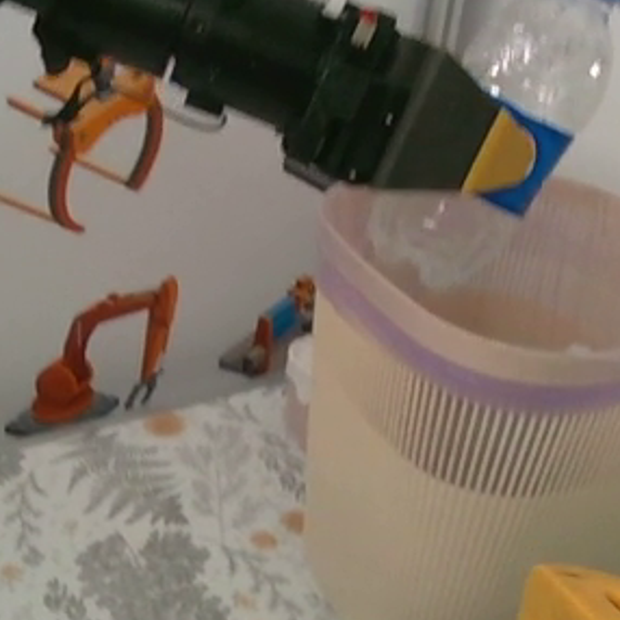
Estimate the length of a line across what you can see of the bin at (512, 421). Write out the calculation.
Real size ~ 37.4 cm
Edges: (340, 613), (594, 187)
Size in pixels = sqrt((594 - 340)**2 + (613 - 187)**2) = 496 px
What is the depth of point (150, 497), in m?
0.754
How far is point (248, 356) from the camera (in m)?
0.998
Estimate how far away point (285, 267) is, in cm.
96.1
